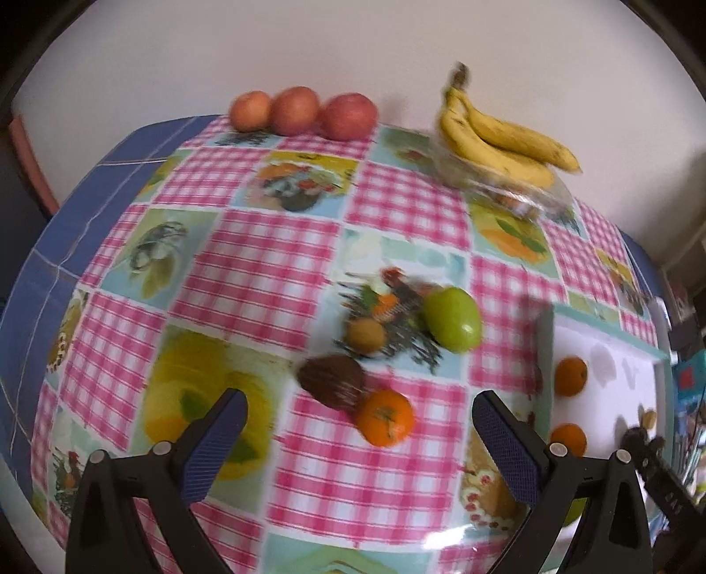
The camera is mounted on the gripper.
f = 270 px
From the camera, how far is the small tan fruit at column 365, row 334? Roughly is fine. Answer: Roughly 18 centimeters.
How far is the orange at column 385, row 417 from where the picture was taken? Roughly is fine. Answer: I'd estimate 15 centimeters.
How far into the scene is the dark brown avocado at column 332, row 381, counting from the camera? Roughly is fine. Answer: I'd estimate 16 centimeters.
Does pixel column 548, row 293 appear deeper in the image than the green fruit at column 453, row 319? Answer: Yes.
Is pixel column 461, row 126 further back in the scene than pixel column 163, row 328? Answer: Yes.
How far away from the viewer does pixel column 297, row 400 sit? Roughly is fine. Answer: That's 17 centimeters.
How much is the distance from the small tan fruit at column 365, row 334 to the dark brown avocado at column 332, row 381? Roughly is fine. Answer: ~4 centimeters
